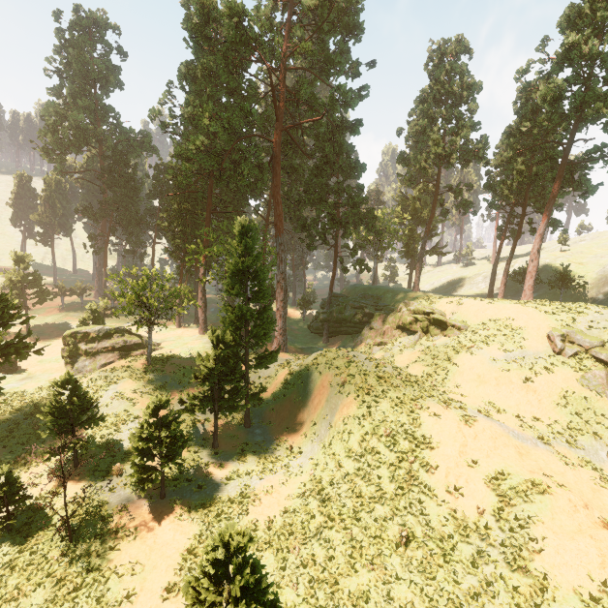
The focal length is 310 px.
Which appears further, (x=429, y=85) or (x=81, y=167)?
(x=81, y=167)

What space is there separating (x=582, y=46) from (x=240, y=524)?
135 ft

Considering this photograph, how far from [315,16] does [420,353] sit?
3743cm

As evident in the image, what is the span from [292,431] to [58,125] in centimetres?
6472

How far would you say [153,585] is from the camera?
13005 mm

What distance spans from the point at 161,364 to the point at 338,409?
805 inches

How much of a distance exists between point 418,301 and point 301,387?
1900 cm

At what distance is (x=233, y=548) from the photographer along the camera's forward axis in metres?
8.56

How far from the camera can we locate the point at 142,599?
1244 cm

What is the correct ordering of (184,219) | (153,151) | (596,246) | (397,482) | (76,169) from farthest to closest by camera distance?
(76,169) > (153,151) > (596,246) > (184,219) > (397,482)

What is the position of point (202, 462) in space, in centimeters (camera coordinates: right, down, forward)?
(-679, 1064, 2073)

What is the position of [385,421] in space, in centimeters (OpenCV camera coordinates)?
(494, 712, 1869)

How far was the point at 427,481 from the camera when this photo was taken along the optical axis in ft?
50.7

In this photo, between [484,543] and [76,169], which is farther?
[76,169]

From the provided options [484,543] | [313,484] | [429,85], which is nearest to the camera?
[484,543]

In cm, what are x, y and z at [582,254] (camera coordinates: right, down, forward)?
(4243, -756, 4738)

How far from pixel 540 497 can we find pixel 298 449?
1392 centimetres

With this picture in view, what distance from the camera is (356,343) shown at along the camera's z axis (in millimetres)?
39751

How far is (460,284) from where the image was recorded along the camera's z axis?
56.7 meters

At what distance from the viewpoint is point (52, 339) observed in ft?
141

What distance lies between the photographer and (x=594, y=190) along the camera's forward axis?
96.2 feet

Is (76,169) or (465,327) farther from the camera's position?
(76,169)

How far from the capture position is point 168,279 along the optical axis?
29970mm
